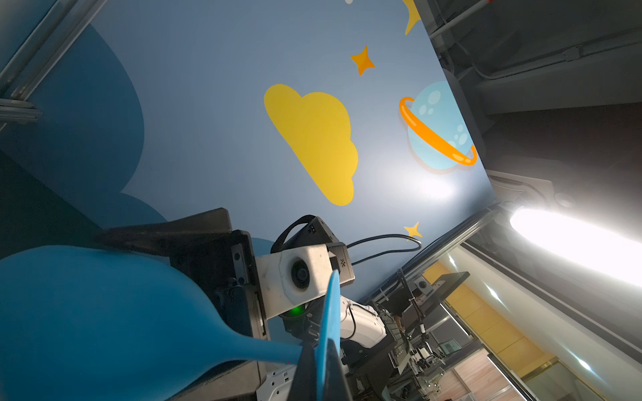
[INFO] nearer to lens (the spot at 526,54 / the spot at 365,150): spot at 365,150
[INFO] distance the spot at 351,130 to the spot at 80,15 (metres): 0.615
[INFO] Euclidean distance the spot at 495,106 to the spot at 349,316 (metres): 2.962
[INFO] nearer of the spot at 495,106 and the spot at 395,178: spot at 395,178
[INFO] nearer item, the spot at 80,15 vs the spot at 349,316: spot at 349,316
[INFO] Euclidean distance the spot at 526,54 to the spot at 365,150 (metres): 2.799
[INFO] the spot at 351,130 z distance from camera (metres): 0.620
